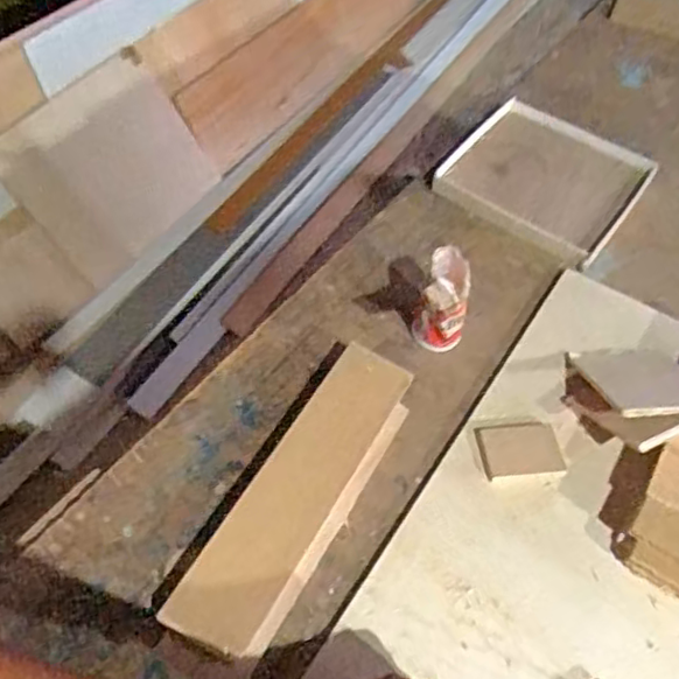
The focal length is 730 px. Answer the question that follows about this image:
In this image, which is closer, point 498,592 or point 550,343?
point 498,592

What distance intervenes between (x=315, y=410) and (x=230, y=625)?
0.157 metres

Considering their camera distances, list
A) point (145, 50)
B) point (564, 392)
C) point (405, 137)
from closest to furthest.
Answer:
point (564, 392), point (145, 50), point (405, 137)

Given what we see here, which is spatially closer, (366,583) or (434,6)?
(366,583)

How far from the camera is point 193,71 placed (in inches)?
58.51

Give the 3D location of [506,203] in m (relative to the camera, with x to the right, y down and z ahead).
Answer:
(0.160, -0.130, 0.692)

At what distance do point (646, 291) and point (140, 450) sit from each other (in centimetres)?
45.6

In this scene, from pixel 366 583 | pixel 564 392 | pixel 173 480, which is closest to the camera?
pixel 366 583

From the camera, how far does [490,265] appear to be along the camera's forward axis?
659 millimetres

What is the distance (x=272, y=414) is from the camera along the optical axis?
1.810 ft

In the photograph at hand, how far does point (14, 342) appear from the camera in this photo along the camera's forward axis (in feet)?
4.564

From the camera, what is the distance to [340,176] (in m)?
1.699

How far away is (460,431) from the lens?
0.547 m

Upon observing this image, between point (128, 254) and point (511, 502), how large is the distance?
1210 millimetres

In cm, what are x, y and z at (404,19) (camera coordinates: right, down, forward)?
(16.5, -81.6, 184.8)

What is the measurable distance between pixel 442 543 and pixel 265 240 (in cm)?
117.6

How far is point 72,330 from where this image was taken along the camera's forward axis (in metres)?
1.402

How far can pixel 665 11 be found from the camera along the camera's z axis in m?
0.906

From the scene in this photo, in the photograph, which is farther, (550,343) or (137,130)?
(137,130)

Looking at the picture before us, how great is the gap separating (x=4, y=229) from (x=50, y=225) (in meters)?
0.115

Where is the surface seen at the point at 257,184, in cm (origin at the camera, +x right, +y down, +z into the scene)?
(-18.4, -34.6, 162.4)

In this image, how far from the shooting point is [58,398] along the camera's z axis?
1.364 m

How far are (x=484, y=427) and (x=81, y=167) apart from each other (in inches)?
45.27
